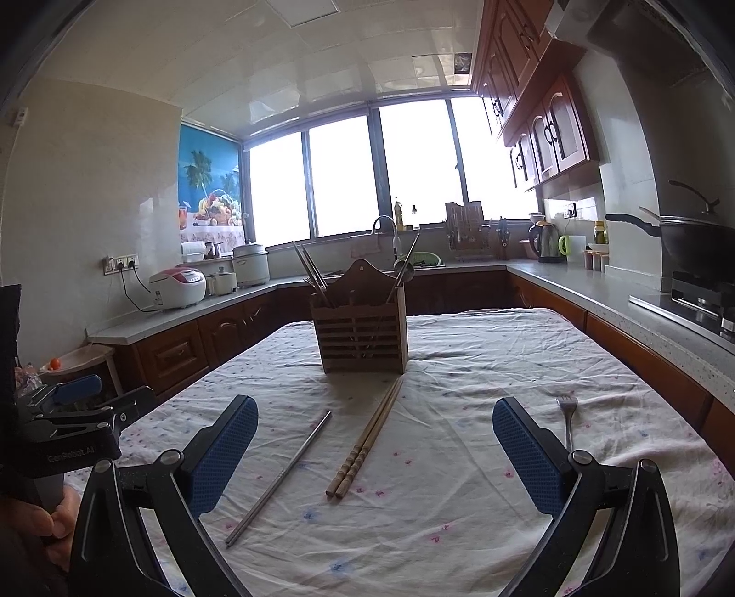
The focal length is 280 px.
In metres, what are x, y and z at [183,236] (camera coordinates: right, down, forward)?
(-1.411, -0.589, 1.705)

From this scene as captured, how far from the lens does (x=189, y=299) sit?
124.7 cm

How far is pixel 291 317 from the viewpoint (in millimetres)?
1809

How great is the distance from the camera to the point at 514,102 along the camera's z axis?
3.406 feet

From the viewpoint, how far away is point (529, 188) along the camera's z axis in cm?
148.0

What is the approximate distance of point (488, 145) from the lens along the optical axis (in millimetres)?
1903

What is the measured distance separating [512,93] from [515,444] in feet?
5.555

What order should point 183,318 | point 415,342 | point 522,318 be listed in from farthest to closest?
1. point 183,318
2. point 522,318
3. point 415,342

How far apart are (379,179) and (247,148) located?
1434mm

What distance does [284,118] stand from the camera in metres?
2.096

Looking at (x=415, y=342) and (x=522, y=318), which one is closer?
(x=415, y=342)

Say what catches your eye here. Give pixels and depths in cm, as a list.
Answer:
- wooden utensil holder (362, 333): 45.1 cm

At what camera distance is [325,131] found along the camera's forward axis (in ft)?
7.139

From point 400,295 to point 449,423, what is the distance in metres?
0.217

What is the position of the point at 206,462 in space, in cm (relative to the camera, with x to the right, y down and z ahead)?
(-5.0, 4.4, 6.6)

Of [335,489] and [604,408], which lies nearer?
[335,489]

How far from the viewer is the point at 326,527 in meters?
0.176

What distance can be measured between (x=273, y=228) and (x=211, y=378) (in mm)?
2317
